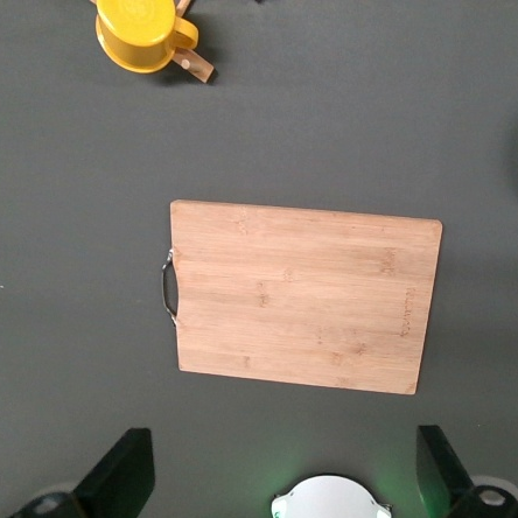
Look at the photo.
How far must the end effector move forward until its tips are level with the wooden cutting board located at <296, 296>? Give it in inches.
Roughly 16.4 inches
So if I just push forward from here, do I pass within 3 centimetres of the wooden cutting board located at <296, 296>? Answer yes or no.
Yes
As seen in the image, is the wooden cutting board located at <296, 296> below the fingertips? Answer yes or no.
No
